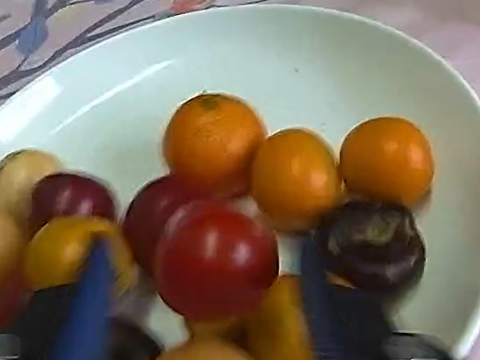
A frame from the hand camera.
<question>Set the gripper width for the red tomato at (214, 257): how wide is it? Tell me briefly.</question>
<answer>About 29 millimetres, judging by the image.</answer>
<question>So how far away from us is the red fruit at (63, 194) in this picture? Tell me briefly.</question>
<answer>Depth: 212 millimetres.</answer>
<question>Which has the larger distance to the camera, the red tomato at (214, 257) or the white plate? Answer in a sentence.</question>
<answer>It's the white plate.</answer>
